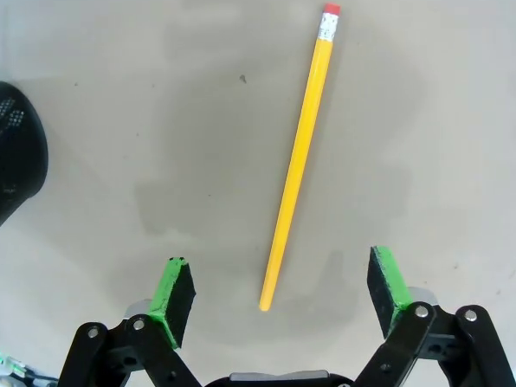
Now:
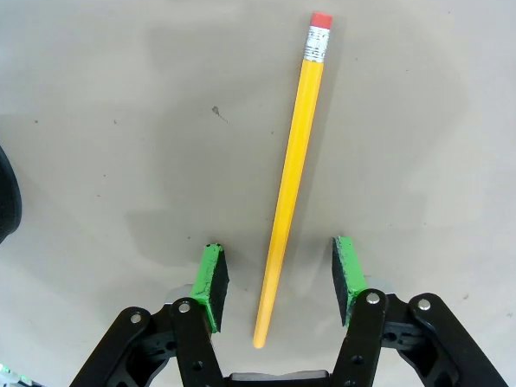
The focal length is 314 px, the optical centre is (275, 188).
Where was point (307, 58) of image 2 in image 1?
[320, 37]
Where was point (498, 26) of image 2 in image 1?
[475, 18]
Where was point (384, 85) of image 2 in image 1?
[381, 63]
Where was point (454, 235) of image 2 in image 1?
[443, 201]
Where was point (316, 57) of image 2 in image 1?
[327, 37]
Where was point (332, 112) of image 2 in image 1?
[338, 83]
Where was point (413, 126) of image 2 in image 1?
[404, 99]
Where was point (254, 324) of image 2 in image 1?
[262, 286]
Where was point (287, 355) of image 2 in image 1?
[291, 322]
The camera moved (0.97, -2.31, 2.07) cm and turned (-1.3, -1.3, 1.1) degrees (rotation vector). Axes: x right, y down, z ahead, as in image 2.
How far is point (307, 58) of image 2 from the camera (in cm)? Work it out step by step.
In image 1: (320, 37)
Lens distortion: too large to triangulate
Depth by eye ≈ 10.0 cm
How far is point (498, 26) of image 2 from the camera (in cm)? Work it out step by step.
In image 1: (475, 18)
Lens distortion: too large to triangulate
Depth by eye ≈ 9.4 cm
